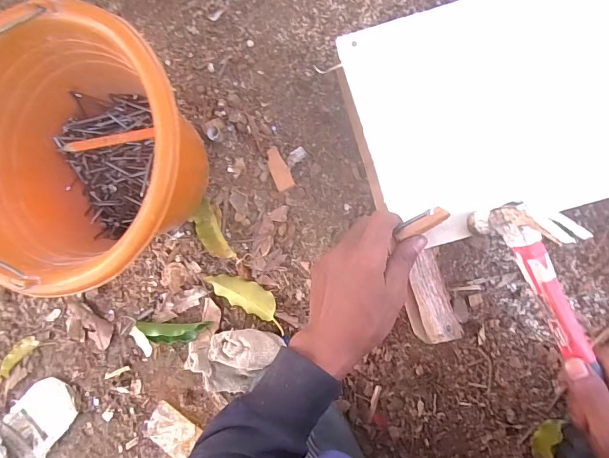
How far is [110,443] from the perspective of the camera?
518mm

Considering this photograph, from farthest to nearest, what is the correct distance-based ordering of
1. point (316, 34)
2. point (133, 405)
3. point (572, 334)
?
point (133, 405)
point (316, 34)
point (572, 334)

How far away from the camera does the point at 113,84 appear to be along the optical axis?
1.466 ft

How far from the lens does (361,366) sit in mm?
452

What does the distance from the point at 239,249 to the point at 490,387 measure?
31.7 centimetres

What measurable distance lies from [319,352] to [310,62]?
32.3 centimetres

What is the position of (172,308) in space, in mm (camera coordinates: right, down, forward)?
(-163, 98, 491)

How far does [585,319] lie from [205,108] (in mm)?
475

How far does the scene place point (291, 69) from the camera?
462 mm

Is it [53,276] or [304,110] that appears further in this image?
[304,110]

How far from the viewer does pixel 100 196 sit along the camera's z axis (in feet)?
1.508

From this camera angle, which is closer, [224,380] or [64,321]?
[224,380]

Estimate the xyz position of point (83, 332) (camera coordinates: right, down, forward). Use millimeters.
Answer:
(-286, 134, 514)

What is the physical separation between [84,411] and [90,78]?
41.9 centimetres

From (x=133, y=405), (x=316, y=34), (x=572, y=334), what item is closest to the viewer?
(x=572, y=334)

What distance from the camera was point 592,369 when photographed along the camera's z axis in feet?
1.011

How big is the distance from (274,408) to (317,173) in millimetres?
253

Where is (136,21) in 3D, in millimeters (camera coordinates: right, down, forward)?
(-210, -259, 496)

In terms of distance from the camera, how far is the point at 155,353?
503 millimetres

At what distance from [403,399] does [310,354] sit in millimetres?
183

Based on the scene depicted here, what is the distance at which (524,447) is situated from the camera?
0.416 metres

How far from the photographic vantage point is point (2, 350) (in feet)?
1.800

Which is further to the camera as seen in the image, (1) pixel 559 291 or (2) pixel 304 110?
(2) pixel 304 110
